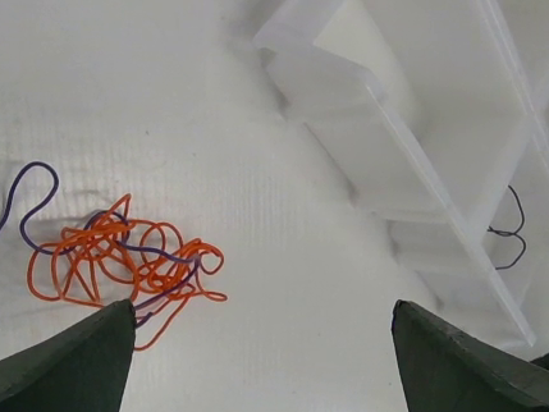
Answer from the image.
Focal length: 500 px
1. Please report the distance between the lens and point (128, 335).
About 14.0 centimeters.
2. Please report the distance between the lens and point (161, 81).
About 27.2 centimeters.
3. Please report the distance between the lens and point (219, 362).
About 30.2 centimeters.
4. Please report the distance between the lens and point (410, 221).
About 34.5 centimeters.
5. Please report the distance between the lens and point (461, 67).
About 36.1 centimeters.
